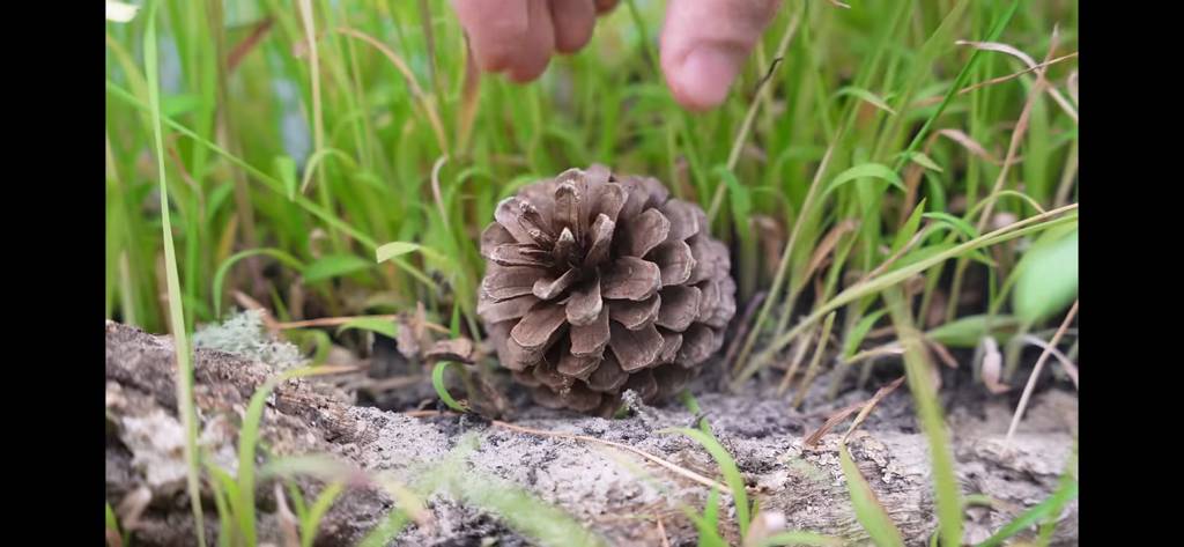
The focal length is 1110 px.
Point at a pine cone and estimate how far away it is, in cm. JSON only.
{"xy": [602, 289], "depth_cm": 25.2}
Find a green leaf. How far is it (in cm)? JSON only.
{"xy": [725, 470], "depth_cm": 21.7}
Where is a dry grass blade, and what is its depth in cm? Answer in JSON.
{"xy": [594, 440], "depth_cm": 23.5}
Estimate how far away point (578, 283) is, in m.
0.252
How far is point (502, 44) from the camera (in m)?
0.264
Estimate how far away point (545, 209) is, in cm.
25.4
